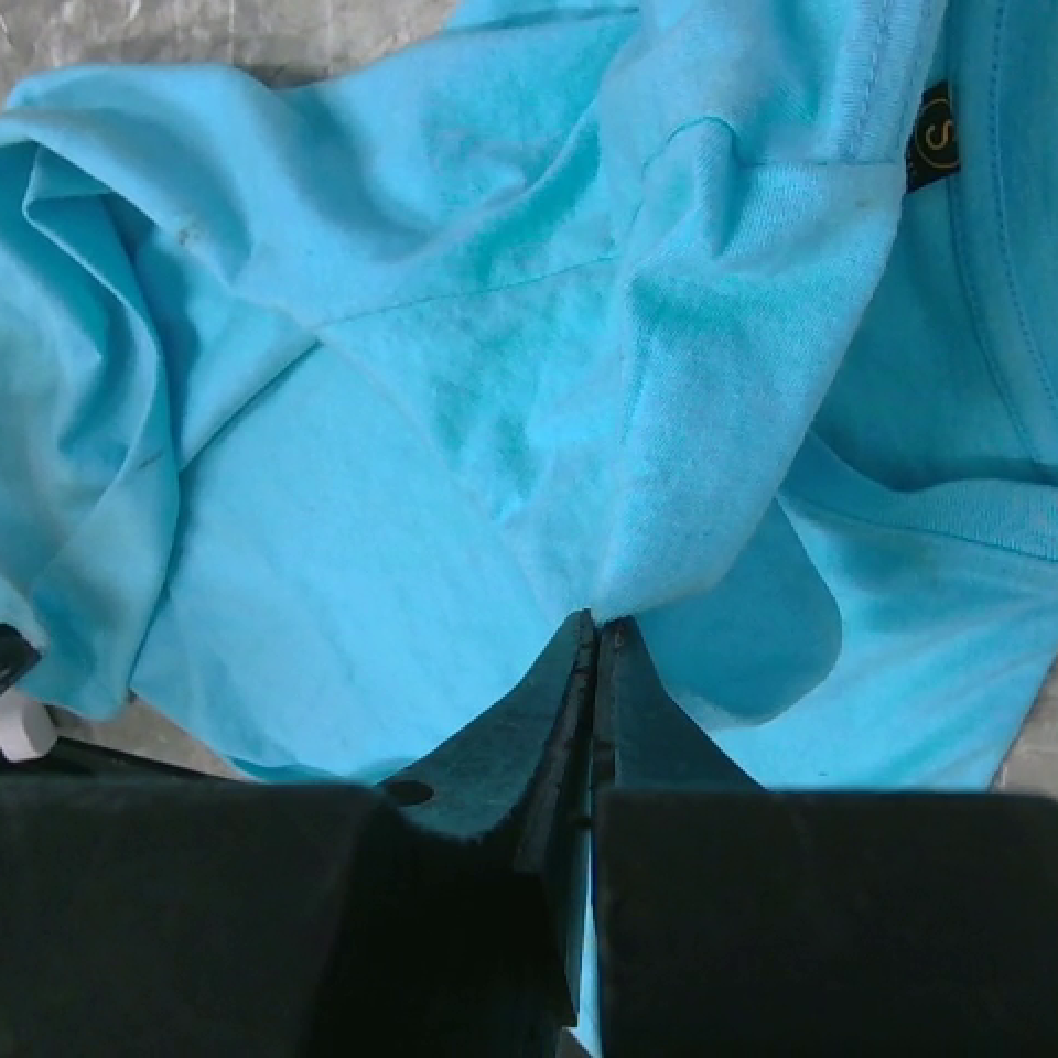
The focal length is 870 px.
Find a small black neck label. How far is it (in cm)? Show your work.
Position in the image: (937, 137)
Edge pixels: (932, 87), (932, 181)
Size in the image = 181 - 87 = 94 px
Actual size ~ 1.8 cm
Depth = focal length * actual size / size in the image = 870 * 1.8 / 94 = 16.7 cm
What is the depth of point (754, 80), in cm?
12.6
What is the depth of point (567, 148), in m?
0.190
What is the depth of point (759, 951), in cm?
3.0
